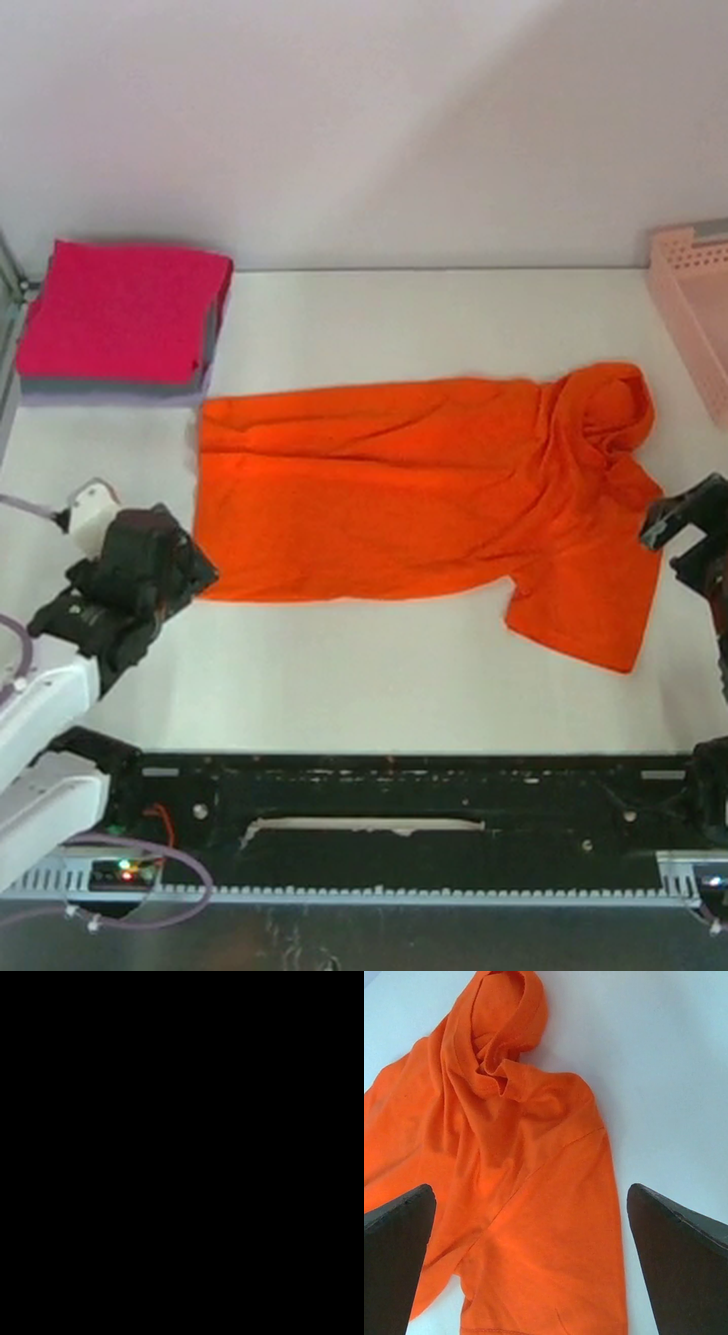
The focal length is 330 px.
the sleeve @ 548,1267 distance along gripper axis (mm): 20
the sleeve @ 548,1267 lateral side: right
